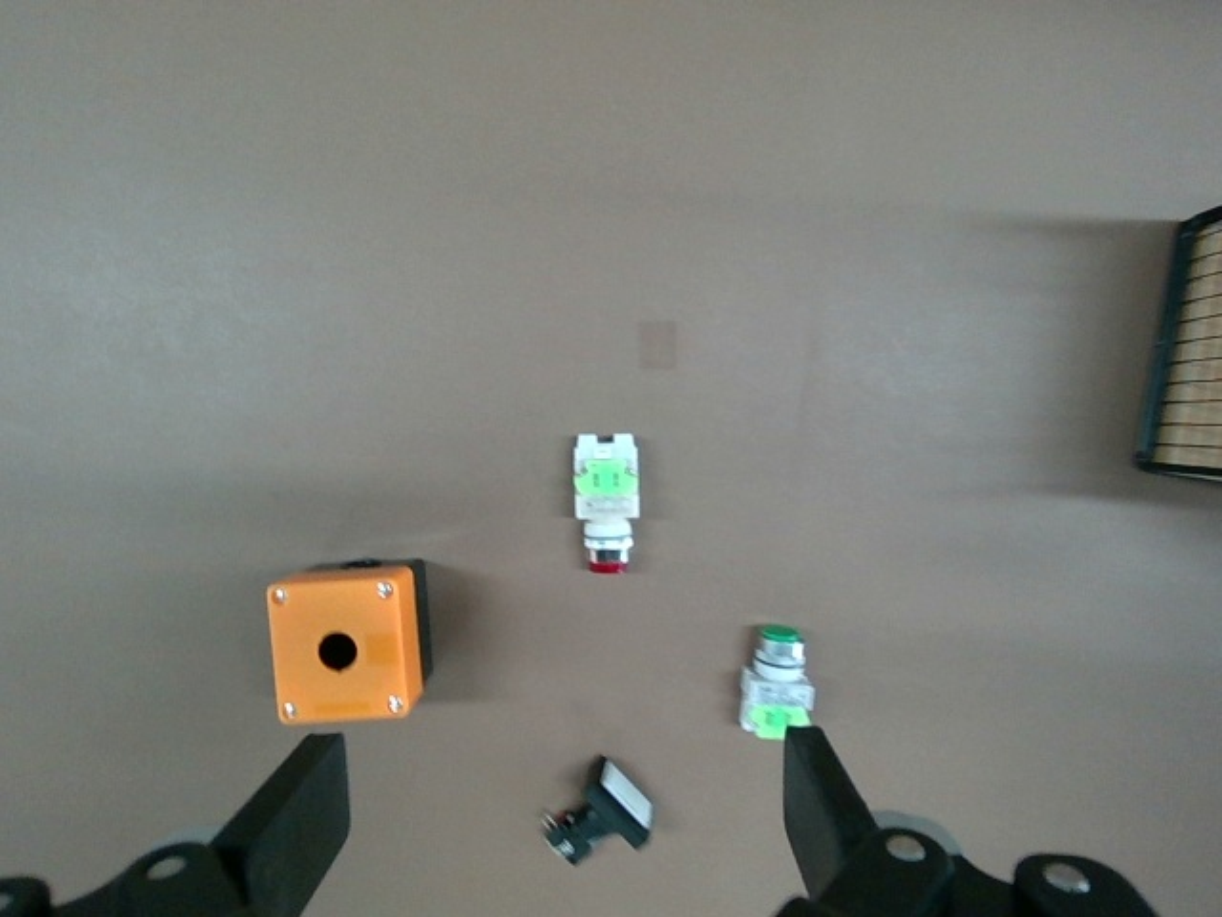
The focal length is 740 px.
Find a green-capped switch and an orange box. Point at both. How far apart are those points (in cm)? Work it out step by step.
Green-capped switch: at (774, 681), depth ≈ 44.4 cm
Orange box: at (346, 644), depth ≈ 41.6 cm
Gap in the image plane ≈ 24.9 cm
Depth gap = 44.4 − 41.6 = 2.8 cm
Distance = √(gap in the image plane² + depth gap²) = √(24.9² + 2.8²) = 25.1 cm
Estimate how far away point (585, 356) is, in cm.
45.2
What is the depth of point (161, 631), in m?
0.458
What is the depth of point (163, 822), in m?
0.467
